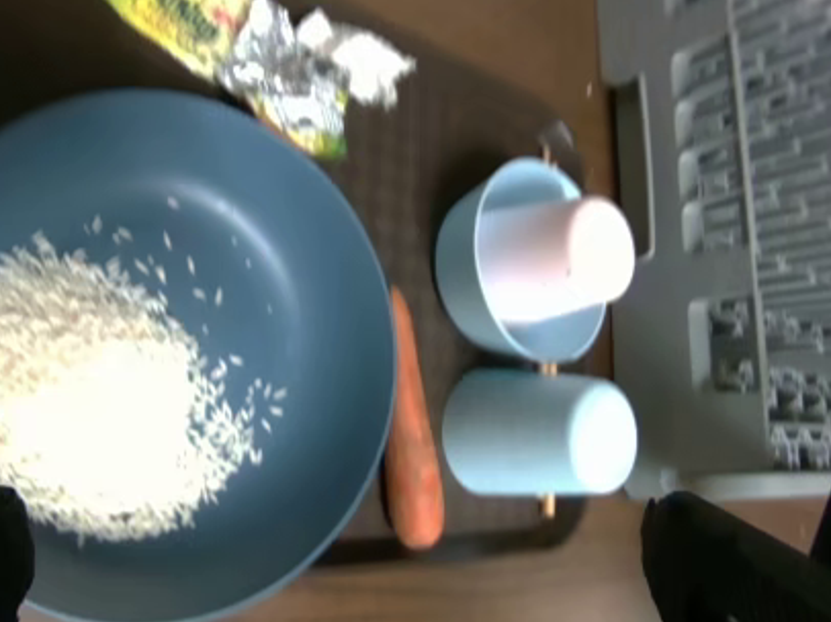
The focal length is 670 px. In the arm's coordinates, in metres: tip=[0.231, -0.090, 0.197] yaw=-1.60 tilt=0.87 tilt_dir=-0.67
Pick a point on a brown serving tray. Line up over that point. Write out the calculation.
Brown serving tray: at (25, 43)
Spot straight below the gripper: (31, 460)
Error right in the image: about -0.018 m
Error up in the image: about 0.173 m
Image right, in the arm's axes = (cos(yaw), sin(yaw)) = (cos(-1.60), sin(-1.60)) = (-0.029, -1.000)
Image up, in the arm's axes = (-sin(yaw), cos(yaw)) = (1.000, -0.029)
Move = error right * image right + error up * image up = -0.018 * (-0.029, -1.000) + 0.173 * (1.000, -0.029) = (0.174, 0.013) m
Target = tip + move = (0.231, -0.090) + (0.174, 0.013) = (0.405, -0.077) m
Length of the move = sqrt(0.174^2 + 0.013^2) = 0.174 m
Lined up to begin with (within 0.02 m)? 0.174 >= 0.02, so no
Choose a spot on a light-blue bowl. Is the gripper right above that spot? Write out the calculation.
Light-blue bowl: at (551, 340)
Spot straight below the gripper: (31, 460)
Error right in the image: about 0.270 m
Error up in the image: about 0.065 m
Image right, in the arm's axes = (cos(yaw), sin(yaw)) = (cos(-1.60), sin(-1.60)) = (-0.029, -1.000)
Image up, in the arm's axes = (-sin(yaw), cos(yaw)) = (1.000, -0.029)
Move = error right * image right + error up * image up = 0.270 * (-0.029, -1.000) + 0.065 * (1.000, -0.029) = (0.057, -0.272) m
Target = tip + move = (0.231, -0.090) + (0.057, -0.272) = (0.288, -0.362) m
Length of the move = sqrt(0.057^2 + (-0.272)^2) = 0.278 m
Lined up (within 0.02 m)? 0.278 >= 0.02, so no
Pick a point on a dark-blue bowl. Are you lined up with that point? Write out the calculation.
Dark-blue bowl: at (115, 150)
Spot straight below the gripper: (31, 460)
Error right in the image: about 0.018 m
Error up in the image: about 0.126 m
Image right, in the arm's axes = (cos(yaw), sin(yaw)) = (cos(-1.60), sin(-1.60)) = (-0.029, -1.000)
Image up, in the arm's axes = (-sin(yaw), cos(yaw)) = (1.000, -0.029)
Move = error right * image right + error up * image up = 0.018 * (-0.029, -1.000) + 0.126 * (1.000, -0.029) = (0.125, -0.022) m
Target = tip + move = (0.231, -0.090) + (0.125, -0.022) = (0.356, -0.112) m
Length of the move = sqrt(0.125^2 + (-0.022)^2) = 0.127 m
Lined up (within 0.02 m)? 0.127 >= 0.02, so no
